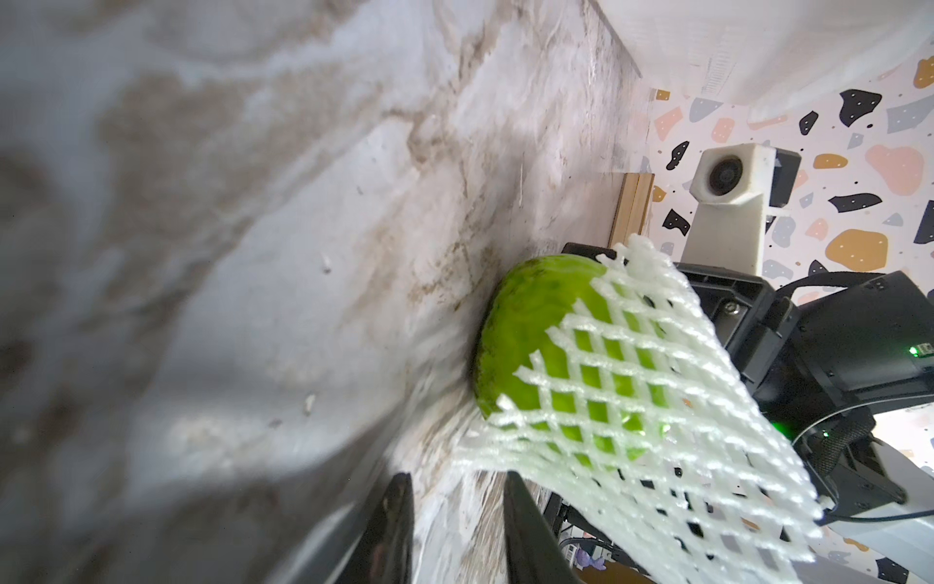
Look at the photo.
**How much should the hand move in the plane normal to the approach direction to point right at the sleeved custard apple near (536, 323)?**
You'd move 0.9 inches to the right and 1.5 inches up.

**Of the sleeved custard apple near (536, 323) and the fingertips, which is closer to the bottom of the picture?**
The fingertips are nearer the bottom of the picture than the sleeved custard apple near (536, 323).

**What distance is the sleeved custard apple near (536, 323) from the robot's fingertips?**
About 2.0 inches straight-line.

